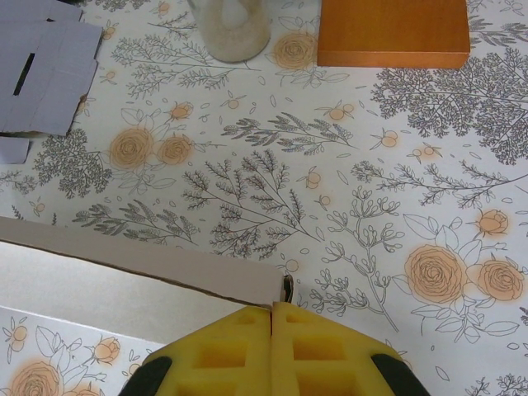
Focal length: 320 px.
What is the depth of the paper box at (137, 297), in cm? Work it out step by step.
Real size ≈ 3.0 cm
Edges: (130, 336), (147, 243)
Size in the image = √((147 − 130)² + (336 − 243)²) = 95 px
Depth = focal length × real size / size in the image = 320 × 3.0 / 95 = 10.1 cm
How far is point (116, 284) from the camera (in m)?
0.10
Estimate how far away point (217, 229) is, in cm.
24.7
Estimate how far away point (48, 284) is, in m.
0.10
